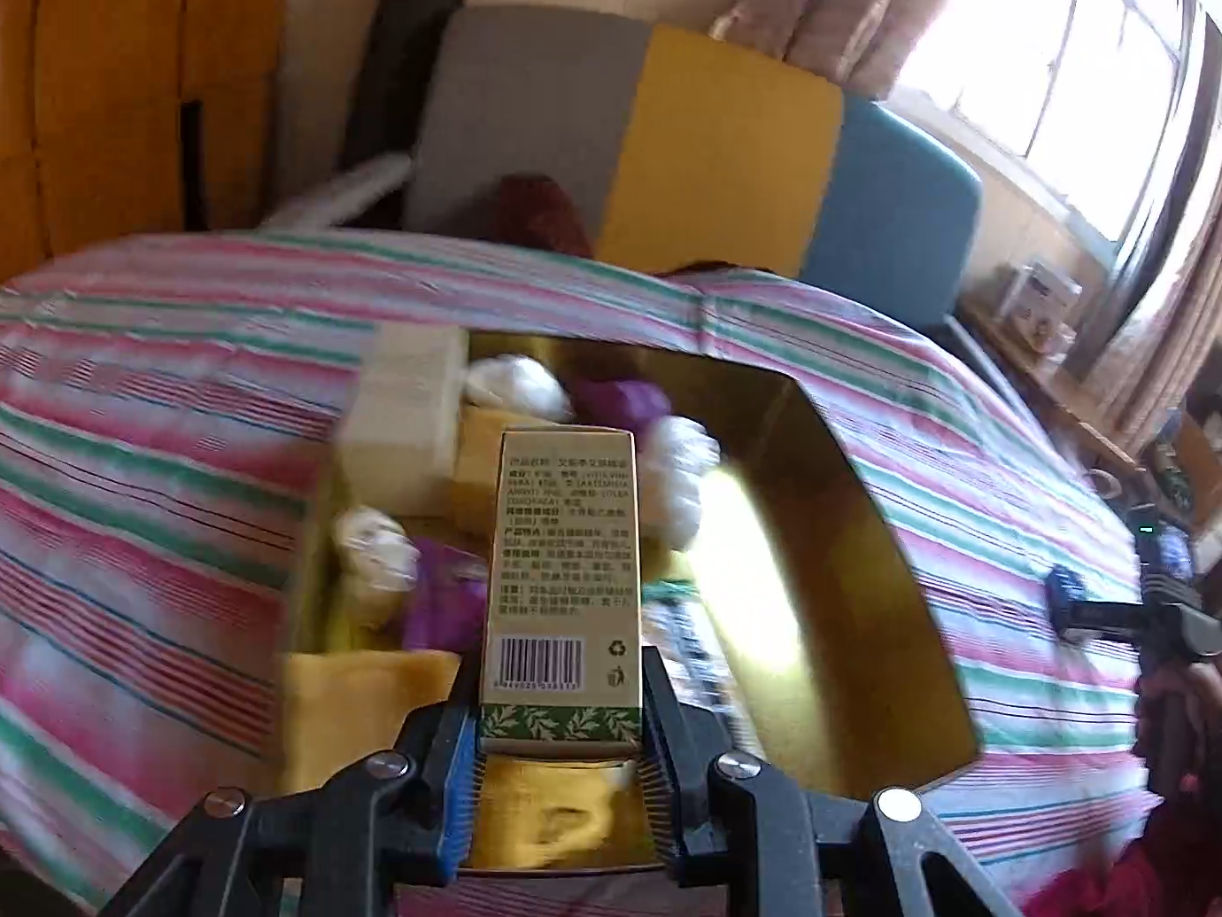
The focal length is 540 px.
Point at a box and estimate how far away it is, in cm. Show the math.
Position in the image: (564, 576)
Edge pixels: (489, 593), (639, 593)
Size in the image = 639 − 489 = 150 px
Physical size ≈ 3.0 cm
Distance = focal length × physical size / size in the image = 540 × 3.0 / 150 = 10.8 cm
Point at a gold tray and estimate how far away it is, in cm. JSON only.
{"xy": [839, 664], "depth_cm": 24.9}
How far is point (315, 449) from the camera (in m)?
0.287
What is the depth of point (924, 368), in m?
0.473
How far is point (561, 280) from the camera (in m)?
0.472
